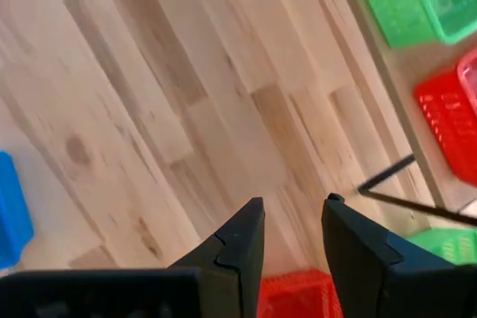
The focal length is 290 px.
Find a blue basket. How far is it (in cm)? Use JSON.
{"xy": [6, 225], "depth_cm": 24.8}
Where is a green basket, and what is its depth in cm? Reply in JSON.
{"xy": [453, 243], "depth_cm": 39.2}
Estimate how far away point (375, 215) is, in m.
0.397
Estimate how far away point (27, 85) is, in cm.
29.3
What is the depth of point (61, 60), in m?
0.299
